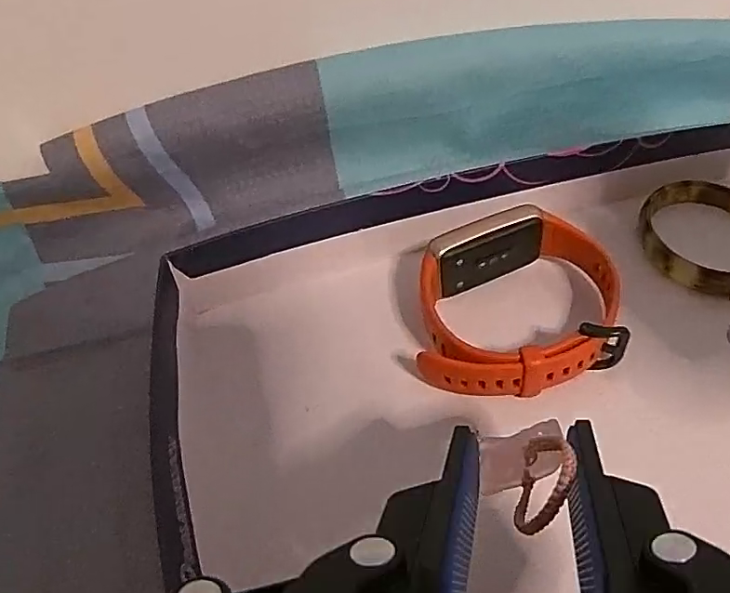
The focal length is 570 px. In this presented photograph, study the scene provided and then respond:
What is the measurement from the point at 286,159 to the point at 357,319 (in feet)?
0.348

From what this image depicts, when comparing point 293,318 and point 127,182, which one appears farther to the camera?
point 127,182

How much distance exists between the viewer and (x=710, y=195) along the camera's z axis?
209mm

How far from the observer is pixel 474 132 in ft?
0.898

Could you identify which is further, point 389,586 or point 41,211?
point 41,211

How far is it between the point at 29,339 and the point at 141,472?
0.094 meters

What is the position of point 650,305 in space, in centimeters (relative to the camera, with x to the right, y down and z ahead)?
(9.9, 0.3, 18.2)

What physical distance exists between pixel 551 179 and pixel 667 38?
0.467ft

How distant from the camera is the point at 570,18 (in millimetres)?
260

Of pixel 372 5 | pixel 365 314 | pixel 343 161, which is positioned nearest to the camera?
pixel 365 314

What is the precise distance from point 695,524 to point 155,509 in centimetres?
14.4

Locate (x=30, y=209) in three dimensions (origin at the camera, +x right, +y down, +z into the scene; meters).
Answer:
(-0.174, -0.042, 0.253)

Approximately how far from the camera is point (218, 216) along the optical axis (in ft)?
0.920

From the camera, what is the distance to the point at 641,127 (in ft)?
0.931

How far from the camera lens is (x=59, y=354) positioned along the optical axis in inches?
8.27

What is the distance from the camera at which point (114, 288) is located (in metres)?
0.231

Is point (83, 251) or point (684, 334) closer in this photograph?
point (684, 334)

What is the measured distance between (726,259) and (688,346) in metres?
0.051

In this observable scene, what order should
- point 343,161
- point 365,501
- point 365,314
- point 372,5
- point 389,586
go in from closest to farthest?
point 389,586, point 365,501, point 365,314, point 372,5, point 343,161

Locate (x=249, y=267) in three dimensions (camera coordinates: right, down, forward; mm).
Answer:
(-42, -10, 205)

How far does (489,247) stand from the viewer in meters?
0.188

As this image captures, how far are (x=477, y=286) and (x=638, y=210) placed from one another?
0.258 ft

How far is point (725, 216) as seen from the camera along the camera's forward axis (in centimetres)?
20.7
